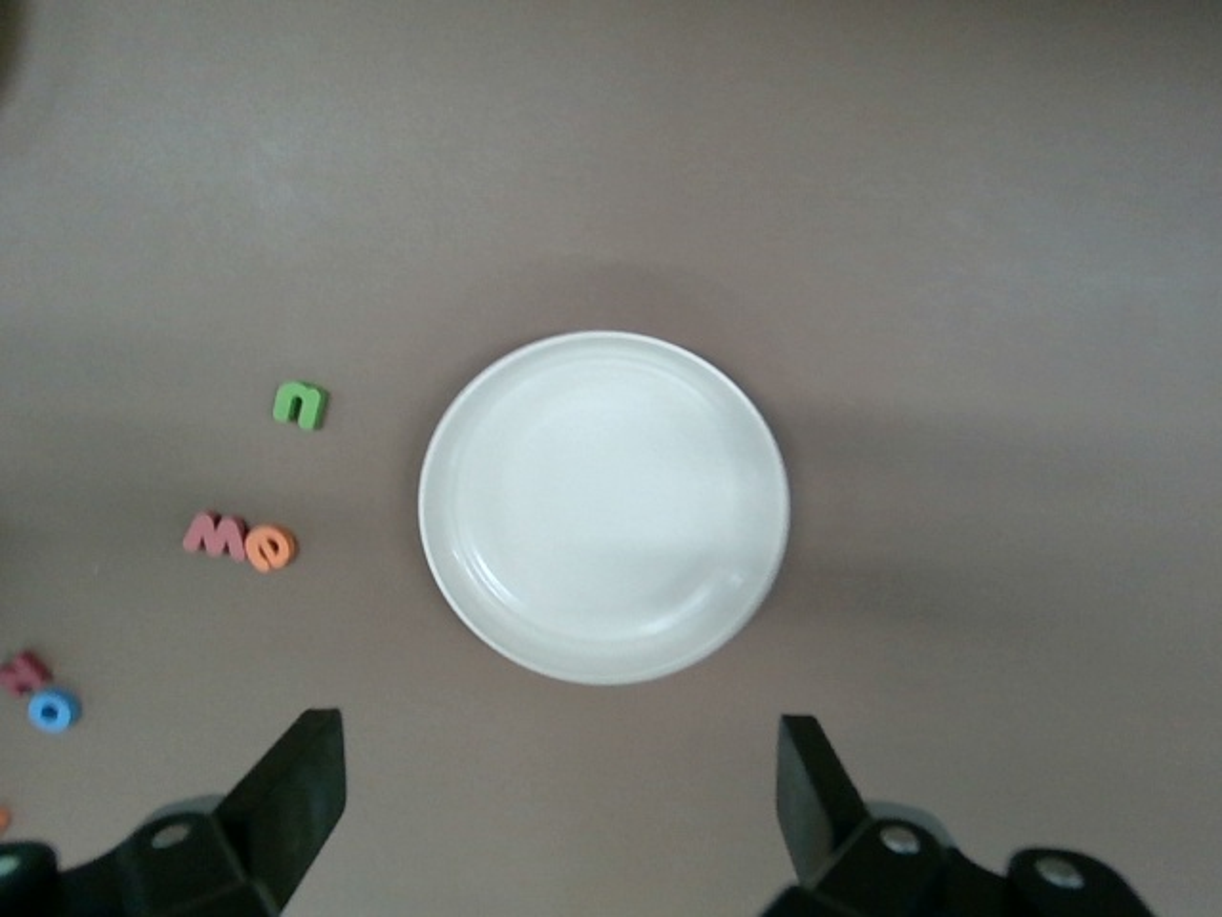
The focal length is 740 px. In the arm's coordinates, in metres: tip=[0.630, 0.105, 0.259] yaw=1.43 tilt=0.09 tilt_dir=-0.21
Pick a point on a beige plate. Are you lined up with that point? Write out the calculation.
Beige plate: at (602, 505)
Spot straight below the gripper: (594, 474)
Gap right in the image ~ 0.005 m
Gap up in the image ~ -0.018 m
Image right, in the arm's axes = (cos(yaw), sin(yaw)) = (cos(1.43), sin(1.43)) = (0.140, 0.990)
Image up, in the arm's axes = (-sin(yaw), cos(yaw)) = (-0.990, 0.140)
Move = gap right * image right + gap up * image up = 0.005 * (0.140, 0.990) + (-0.018) * (-0.990, 0.140) = (0.019, 0.002) m
Goal = tip + move = (0.630, 0.105) + (0.019, 0.002) = (0.649, 0.107) m
Length of the move = sqrt(0.019**2 + 0.002**2) = 0.019 m
Lined up (within 0.02 m)? 0.019 < 0.02, so yes
